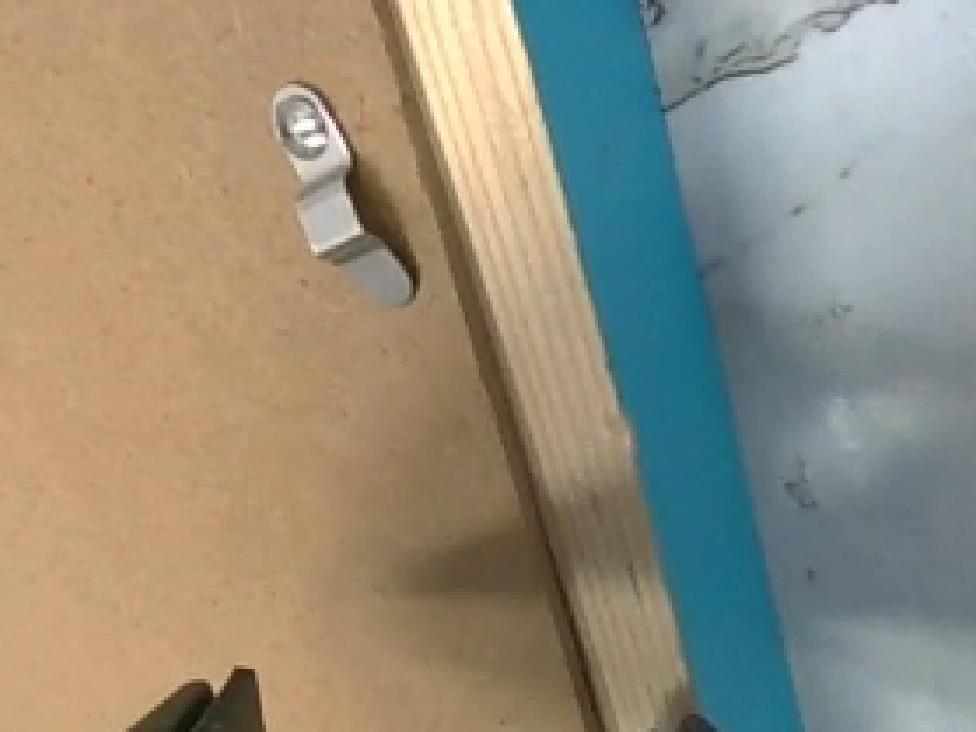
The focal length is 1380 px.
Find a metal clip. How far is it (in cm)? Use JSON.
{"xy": [313, 138], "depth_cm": 14.2}
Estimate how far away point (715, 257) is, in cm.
14.1
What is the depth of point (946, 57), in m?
0.12
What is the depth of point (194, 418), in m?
0.18
